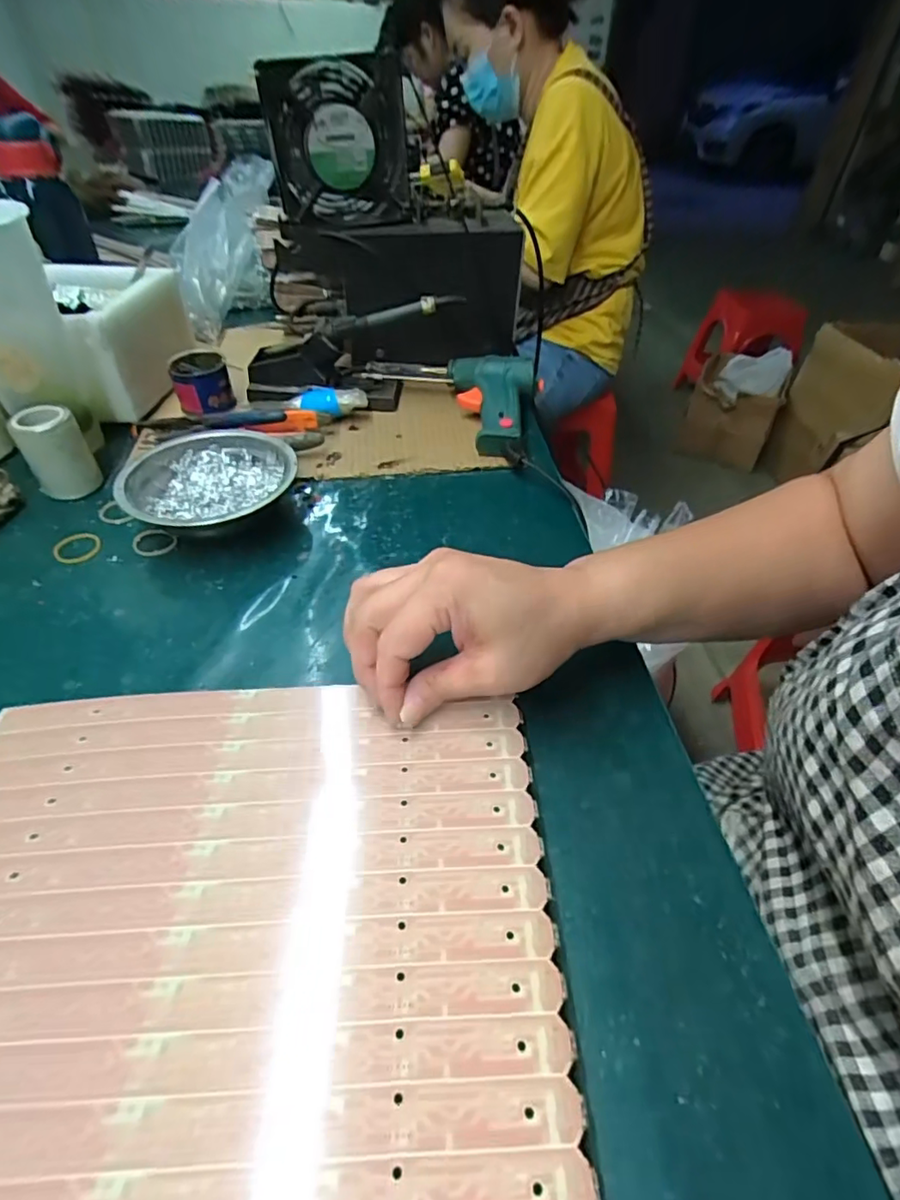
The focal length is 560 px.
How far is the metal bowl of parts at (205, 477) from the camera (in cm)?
44.3
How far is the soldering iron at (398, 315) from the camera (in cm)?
54.3
